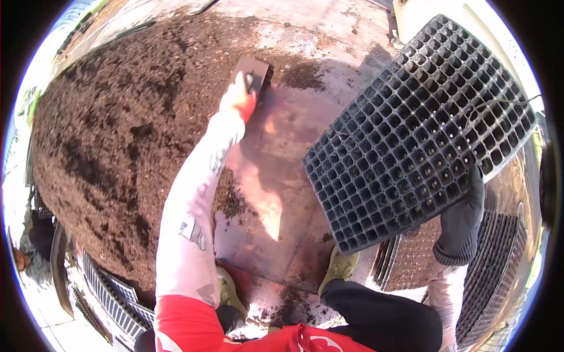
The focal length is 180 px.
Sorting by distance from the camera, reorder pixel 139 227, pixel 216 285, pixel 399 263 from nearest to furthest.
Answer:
1. pixel 216 285
2. pixel 399 263
3. pixel 139 227

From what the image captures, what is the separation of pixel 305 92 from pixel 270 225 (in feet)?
1.43

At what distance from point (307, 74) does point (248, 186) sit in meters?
0.42

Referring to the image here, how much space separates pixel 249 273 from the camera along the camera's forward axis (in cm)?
54.1

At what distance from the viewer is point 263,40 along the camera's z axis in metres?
0.51

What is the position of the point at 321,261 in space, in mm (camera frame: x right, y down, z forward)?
(136, 242, 534)

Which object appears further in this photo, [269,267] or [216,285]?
[269,267]

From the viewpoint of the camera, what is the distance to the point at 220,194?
1.708 ft

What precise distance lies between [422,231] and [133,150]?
36.45 inches

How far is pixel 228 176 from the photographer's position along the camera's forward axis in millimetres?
528

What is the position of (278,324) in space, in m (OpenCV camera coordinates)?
(0.000, 0.522, 0.535)

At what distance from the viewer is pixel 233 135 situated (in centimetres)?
33.8

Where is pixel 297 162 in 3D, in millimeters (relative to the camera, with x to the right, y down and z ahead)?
(53, -72, 527)

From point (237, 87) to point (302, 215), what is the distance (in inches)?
15.53

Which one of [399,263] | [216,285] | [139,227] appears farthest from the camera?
[139,227]

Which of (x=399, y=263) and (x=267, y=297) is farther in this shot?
(x=267, y=297)

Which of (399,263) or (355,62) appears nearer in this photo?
(399,263)

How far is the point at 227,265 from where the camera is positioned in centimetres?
54.2

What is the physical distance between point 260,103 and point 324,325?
84.1 centimetres

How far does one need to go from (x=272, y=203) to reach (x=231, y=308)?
37.1 centimetres

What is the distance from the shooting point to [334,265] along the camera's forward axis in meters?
0.48

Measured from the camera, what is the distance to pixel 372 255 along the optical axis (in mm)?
528

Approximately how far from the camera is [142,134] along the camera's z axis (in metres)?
0.43
